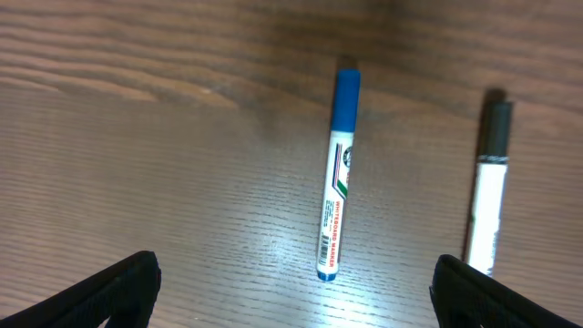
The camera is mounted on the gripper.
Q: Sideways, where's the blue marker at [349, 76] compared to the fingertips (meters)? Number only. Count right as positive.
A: 0.035
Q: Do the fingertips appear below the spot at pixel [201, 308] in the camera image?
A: no
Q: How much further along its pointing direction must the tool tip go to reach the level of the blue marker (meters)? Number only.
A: 0.117
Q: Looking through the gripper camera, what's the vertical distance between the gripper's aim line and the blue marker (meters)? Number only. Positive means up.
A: 0.041
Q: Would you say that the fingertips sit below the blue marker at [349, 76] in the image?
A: yes
